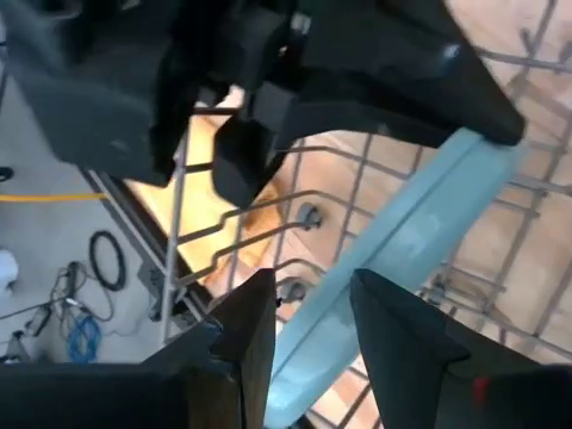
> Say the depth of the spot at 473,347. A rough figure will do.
6 cm
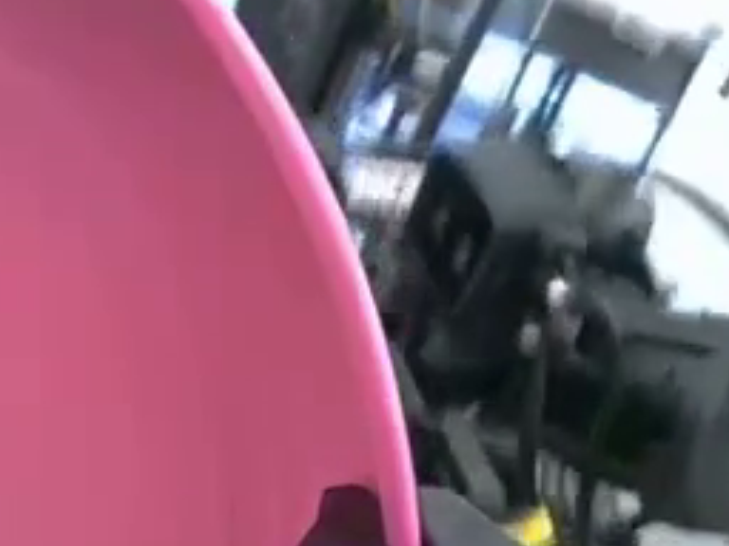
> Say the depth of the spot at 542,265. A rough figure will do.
33 cm
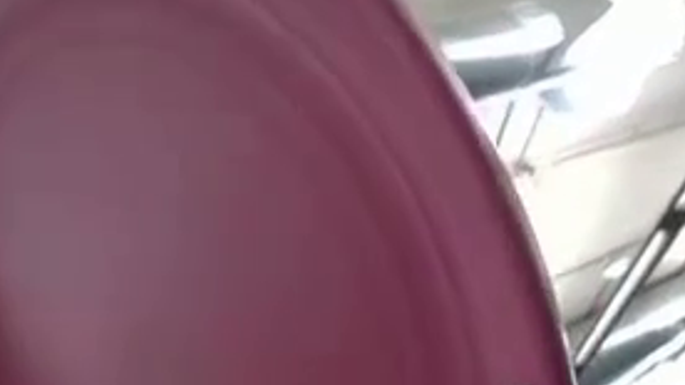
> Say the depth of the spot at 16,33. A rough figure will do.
17 cm
